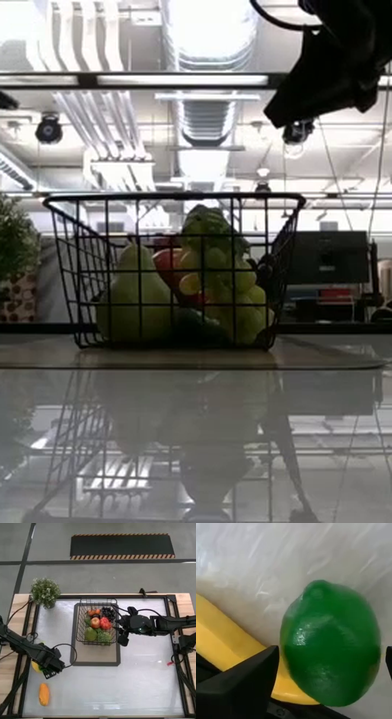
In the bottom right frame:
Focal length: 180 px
Right now, the yellow banana at x=201, y=626 is 10.6 centimetres from the gripper tips.
Right now, the green lime at x=329, y=651 is 1.4 centimetres from the gripper tips.
